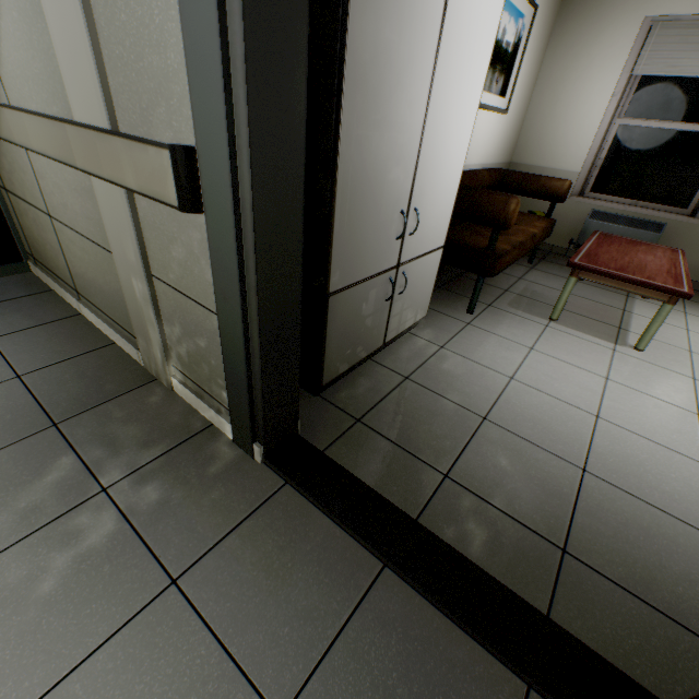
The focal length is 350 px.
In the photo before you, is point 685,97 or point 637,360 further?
point 685,97

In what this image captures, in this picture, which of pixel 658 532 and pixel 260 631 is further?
pixel 658 532

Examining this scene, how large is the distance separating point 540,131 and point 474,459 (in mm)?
4697

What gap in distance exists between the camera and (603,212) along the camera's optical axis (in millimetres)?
4371

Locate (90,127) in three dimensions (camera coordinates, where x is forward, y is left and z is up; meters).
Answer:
(1.24, 0.92, 0.79)

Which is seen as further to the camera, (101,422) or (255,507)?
(101,422)

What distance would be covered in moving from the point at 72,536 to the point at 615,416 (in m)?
2.68

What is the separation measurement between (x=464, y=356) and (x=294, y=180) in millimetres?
1792

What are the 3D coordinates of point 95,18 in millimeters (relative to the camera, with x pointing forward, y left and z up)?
(1063, 773, 1009)

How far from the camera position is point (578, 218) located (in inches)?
180

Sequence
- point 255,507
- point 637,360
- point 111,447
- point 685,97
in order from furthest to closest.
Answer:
point 685,97
point 637,360
point 111,447
point 255,507

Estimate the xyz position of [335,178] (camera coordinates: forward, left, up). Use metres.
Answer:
(1.29, 0.05, 0.63)

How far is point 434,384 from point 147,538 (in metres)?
1.59

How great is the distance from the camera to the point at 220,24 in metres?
0.76

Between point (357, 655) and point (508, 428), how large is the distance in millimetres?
1283

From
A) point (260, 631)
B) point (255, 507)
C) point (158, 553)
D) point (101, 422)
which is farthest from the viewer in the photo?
point (101, 422)

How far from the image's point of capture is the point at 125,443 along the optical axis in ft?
5.12

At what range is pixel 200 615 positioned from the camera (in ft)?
3.51

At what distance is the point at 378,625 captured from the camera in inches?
43.1

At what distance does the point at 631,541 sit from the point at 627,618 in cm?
34

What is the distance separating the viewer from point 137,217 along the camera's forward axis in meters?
1.39

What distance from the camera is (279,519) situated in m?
1.34

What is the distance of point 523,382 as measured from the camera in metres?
2.25
